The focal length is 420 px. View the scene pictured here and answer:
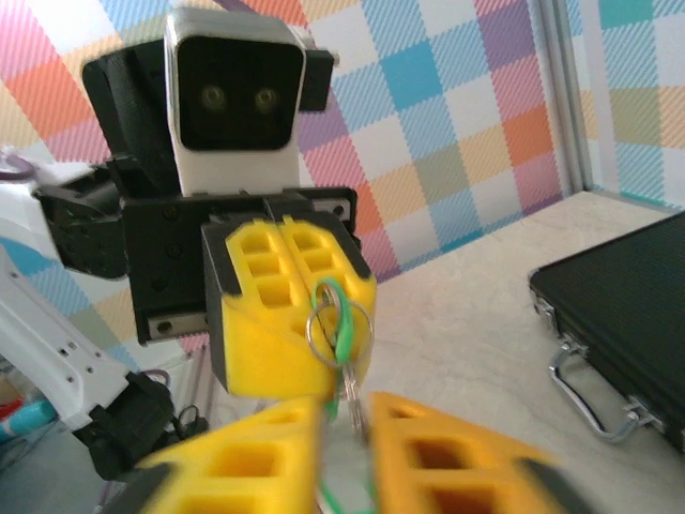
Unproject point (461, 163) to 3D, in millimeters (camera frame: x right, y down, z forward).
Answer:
(224, -171, 757)

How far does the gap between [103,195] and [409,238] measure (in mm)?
592

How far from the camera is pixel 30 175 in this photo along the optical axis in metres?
0.294

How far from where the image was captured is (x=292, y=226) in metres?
0.152

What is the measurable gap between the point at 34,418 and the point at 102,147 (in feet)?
1.574

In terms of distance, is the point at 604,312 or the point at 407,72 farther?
the point at 407,72

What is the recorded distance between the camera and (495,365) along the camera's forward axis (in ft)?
1.550

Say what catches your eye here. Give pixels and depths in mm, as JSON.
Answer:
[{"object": "black case", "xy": [632, 300], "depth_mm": 390}, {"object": "keys", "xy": [352, 394], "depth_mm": 115}, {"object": "glossy green plastic tag", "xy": [340, 334], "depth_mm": 113}]

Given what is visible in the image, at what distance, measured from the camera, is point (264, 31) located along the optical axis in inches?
5.27

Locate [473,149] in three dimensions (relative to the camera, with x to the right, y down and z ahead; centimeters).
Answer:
(24.4, -19.6, 75.2)

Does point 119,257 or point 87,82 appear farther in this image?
point 119,257

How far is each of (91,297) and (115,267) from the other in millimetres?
536

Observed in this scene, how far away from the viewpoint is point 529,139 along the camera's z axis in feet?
2.514

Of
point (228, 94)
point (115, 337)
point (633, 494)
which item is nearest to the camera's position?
point (228, 94)

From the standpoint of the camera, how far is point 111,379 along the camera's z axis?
1.409 ft

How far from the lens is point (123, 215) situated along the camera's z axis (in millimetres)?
148

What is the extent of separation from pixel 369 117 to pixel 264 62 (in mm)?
593

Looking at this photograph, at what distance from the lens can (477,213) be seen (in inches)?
31.41
